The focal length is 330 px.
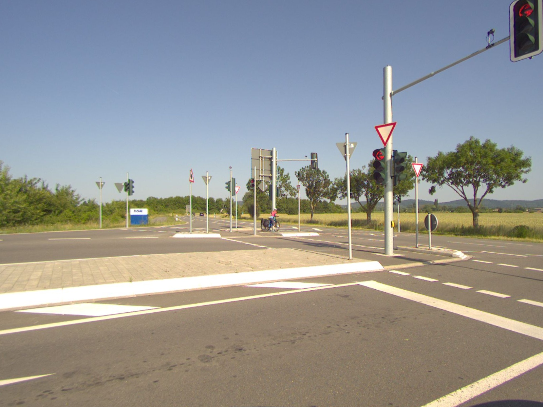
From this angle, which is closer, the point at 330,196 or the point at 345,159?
the point at 345,159

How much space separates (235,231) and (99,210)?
34039 mm

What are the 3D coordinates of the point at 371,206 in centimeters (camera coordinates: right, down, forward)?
(1407, 34, 4732)

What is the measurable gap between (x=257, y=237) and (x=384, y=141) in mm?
7721

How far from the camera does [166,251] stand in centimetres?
946

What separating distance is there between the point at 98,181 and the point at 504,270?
21174 millimetres

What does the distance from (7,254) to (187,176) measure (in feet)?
29.5

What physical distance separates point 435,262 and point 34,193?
3702 cm

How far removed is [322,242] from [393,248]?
309 centimetres

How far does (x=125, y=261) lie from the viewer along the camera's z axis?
7377mm

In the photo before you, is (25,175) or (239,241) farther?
(25,175)

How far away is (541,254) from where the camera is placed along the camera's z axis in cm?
1180

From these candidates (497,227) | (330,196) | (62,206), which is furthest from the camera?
(330,196)

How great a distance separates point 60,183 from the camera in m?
39.2

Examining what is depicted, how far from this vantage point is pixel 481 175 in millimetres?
35951

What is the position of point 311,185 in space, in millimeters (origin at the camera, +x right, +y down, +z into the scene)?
(6919, -3110, 58780)

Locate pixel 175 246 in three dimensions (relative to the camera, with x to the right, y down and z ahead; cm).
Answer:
(-344, 148, 1190)

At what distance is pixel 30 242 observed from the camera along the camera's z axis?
1127 cm

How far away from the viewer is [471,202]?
34174 mm

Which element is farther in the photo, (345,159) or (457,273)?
(345,159)

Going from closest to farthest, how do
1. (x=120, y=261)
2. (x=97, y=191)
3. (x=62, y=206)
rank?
(x=120, y=261) < (x=97, y=191) < (x=62, y=206)

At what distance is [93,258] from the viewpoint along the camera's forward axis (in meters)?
7.76

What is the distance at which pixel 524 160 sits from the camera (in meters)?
32.3
